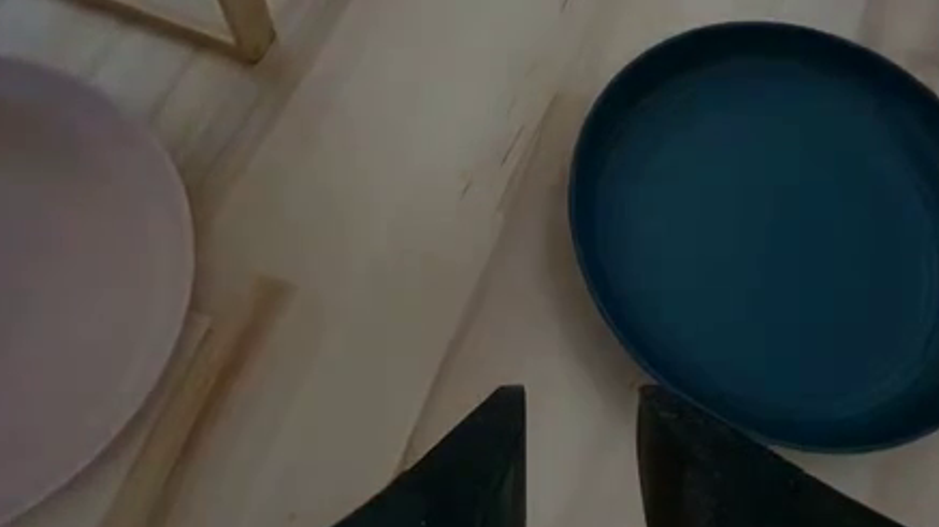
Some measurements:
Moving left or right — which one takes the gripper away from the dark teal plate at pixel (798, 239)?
left
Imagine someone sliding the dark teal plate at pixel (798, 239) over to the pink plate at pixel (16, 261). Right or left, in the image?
left
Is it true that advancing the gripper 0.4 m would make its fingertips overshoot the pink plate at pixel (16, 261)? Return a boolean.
true
